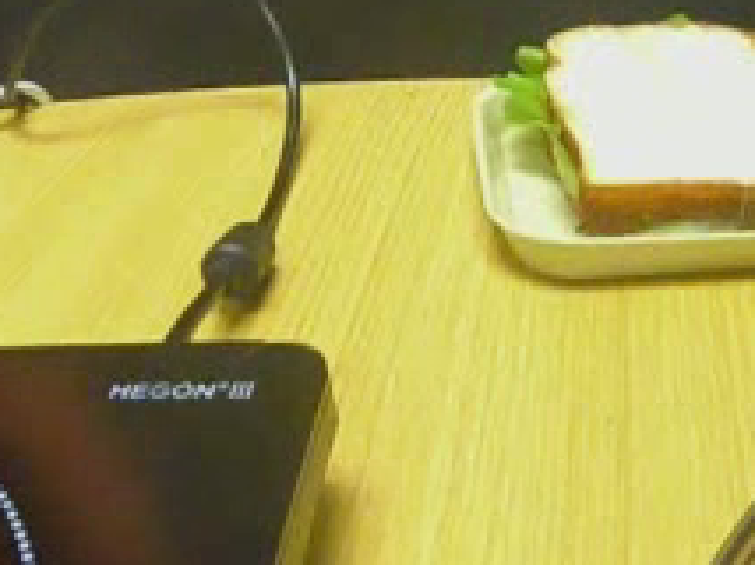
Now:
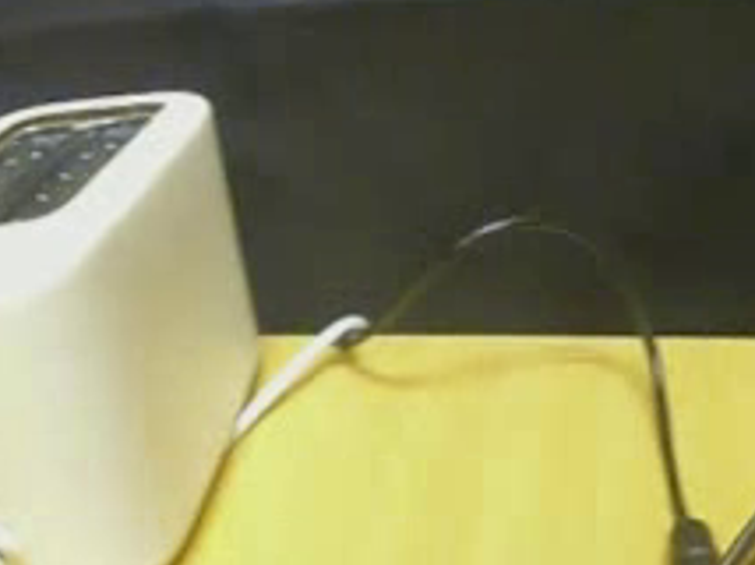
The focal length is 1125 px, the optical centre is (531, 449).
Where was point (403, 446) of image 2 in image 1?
[29, 190]
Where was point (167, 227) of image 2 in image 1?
out of view
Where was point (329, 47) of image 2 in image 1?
out of view
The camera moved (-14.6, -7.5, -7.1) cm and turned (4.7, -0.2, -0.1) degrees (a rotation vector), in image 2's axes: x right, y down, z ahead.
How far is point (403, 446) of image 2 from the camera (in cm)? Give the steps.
Match in image 1: (29, 190)
Lens distortion: too large to triangulate
Estimated depth ≈ 48.4 cm
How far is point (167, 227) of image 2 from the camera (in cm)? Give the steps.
Match in image 1: out of view, so can't triangulate
Estimated depth ≈ 40.5 cm
